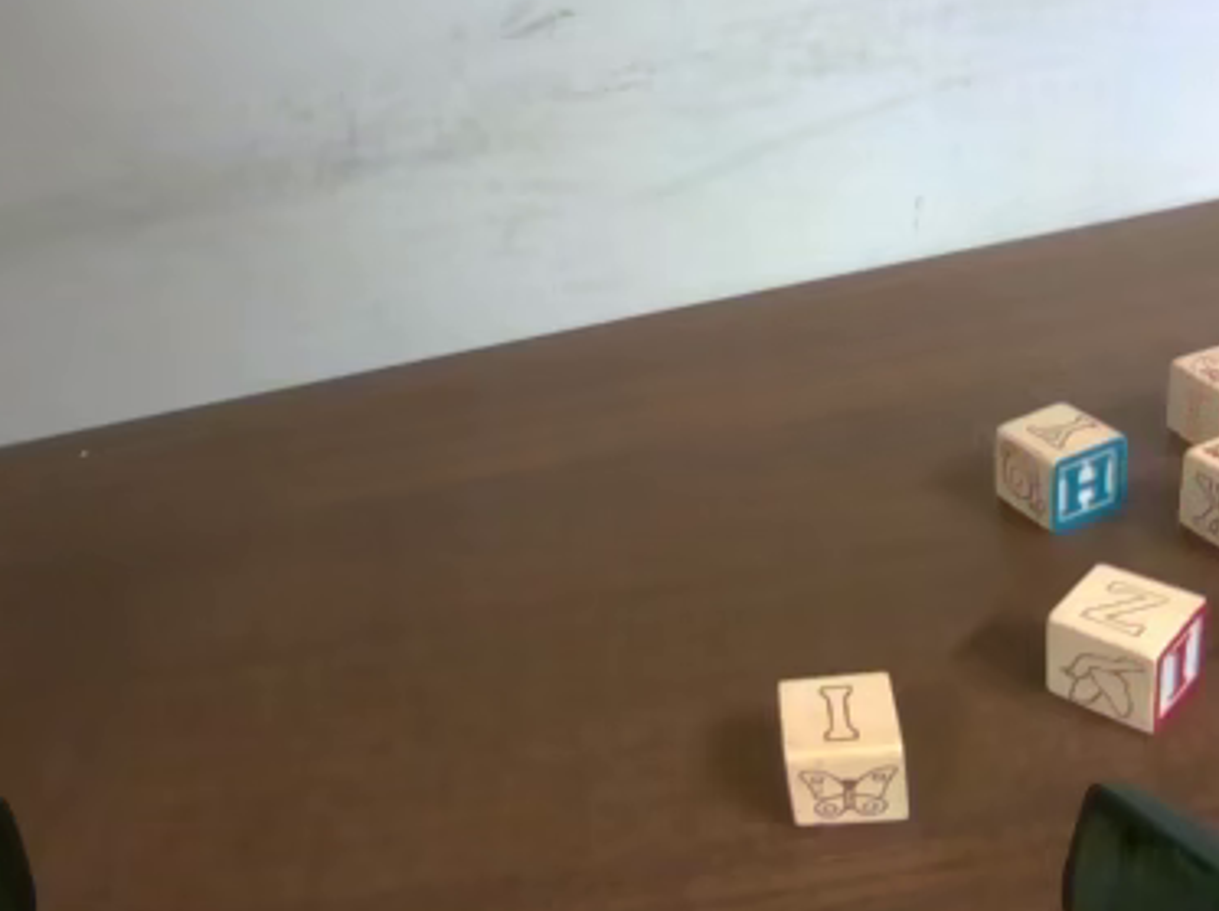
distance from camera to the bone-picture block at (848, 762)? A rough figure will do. 27 centimeters.
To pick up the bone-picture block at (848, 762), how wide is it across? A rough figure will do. 3 centimeters.
